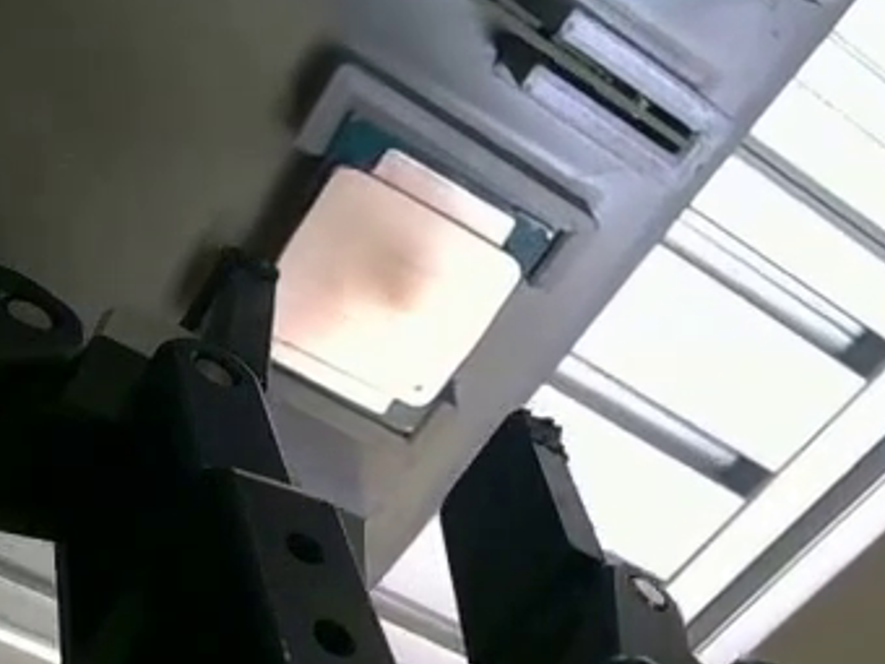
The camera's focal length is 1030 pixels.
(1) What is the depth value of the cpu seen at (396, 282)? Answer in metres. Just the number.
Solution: 0.196
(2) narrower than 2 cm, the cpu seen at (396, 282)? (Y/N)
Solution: N.
